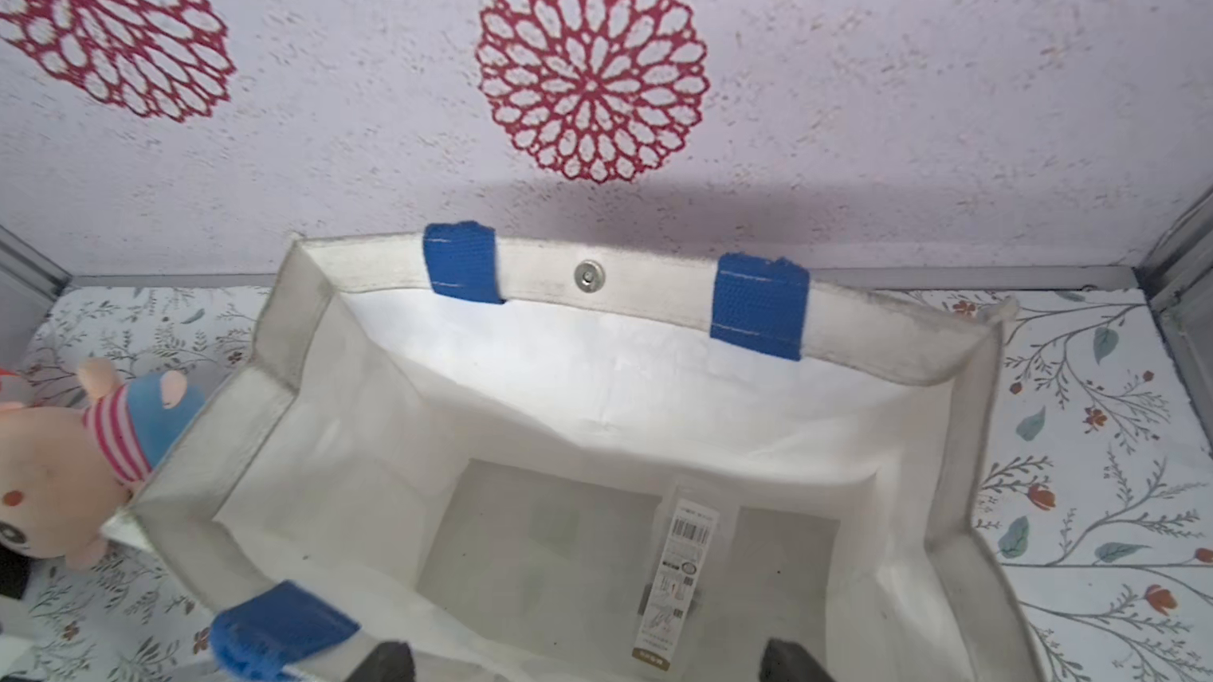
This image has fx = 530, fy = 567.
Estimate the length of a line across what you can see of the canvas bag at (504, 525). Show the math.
True size ≈ 28.9 cm
Opposite edges: (149, 483), (1008, 585)
Apparent size = √((1008 - 149)² + (585 - 483)²) = 865 px
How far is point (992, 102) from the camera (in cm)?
36.5
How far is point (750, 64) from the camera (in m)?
0.369
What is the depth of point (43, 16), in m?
0.406
